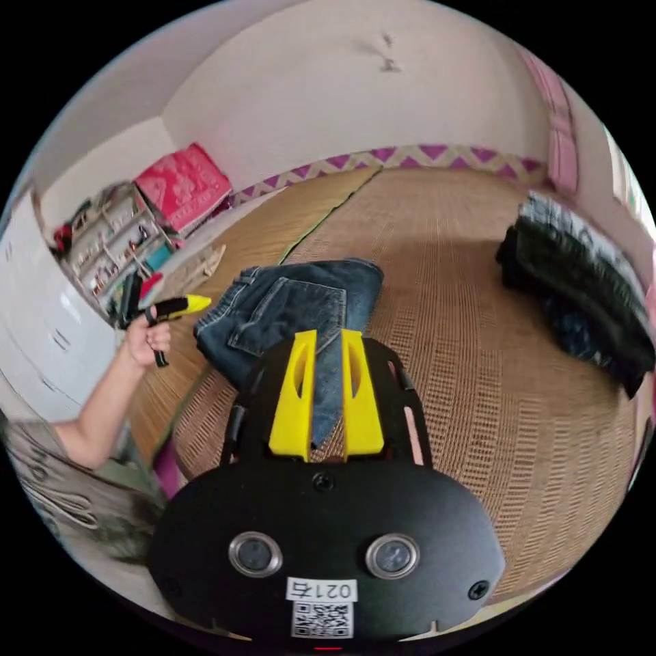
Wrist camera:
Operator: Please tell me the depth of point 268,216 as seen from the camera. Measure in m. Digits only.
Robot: 1.052
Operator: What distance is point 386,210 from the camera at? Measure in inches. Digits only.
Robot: 26.0
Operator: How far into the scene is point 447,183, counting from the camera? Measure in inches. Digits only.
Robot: 29.7
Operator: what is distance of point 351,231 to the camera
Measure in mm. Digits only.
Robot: 609
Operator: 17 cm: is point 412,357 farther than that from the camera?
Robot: yes
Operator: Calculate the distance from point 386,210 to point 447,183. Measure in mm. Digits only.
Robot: 545
